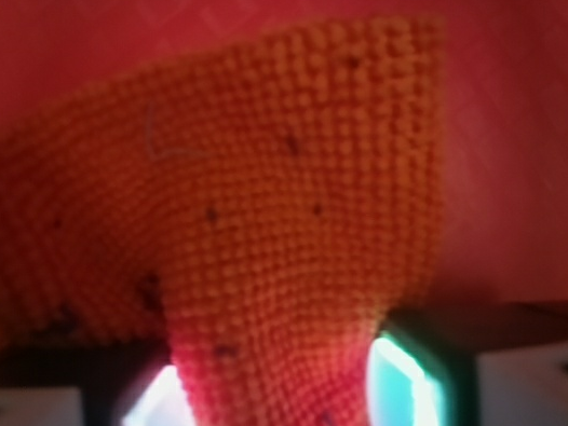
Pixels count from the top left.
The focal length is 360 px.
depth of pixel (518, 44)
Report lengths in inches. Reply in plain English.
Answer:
Seen from the camera, pixel (518, 44) lies at a depth of 3.0 inches.
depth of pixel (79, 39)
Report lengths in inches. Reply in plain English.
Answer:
Seen from the camera, pixel (79, 39) lies at a depth of 2.6 inches.
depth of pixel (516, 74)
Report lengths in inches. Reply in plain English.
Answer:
Seen from the camera, pixel (516, 74) lies at a depth of 3.0 inches.
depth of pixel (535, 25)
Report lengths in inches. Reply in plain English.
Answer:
Seen from the camera, pixel (535, 25) lies at a depth of 3.0 inches.
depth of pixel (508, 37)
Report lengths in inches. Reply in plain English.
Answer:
Seen from the camera, pixel (508, 37) lies at a depth of 3.0 inches.
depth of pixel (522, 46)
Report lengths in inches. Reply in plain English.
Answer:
Seen from the camera, pixel (522, 46) lies at a depth of 3.0 inches.
